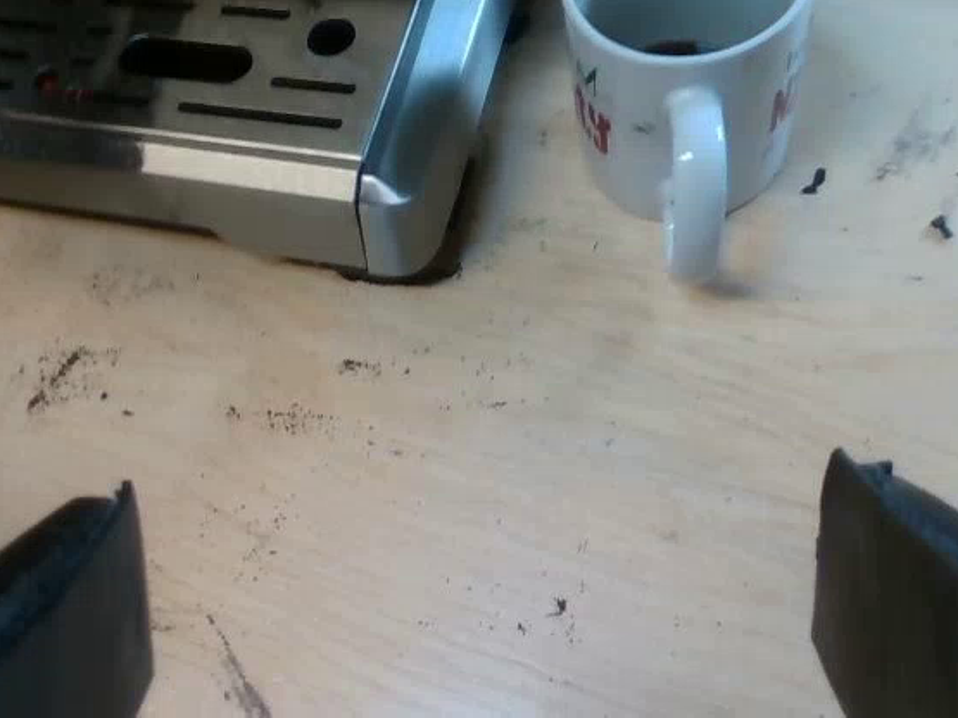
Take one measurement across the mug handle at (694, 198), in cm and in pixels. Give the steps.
Real span ≈ 7.1 cm
Opposite edges: (694, 85), (694, 285)
Span in pixels = 285 − 85 = 200 px
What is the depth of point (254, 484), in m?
0.393
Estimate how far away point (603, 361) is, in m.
0.395
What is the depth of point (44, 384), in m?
0.429
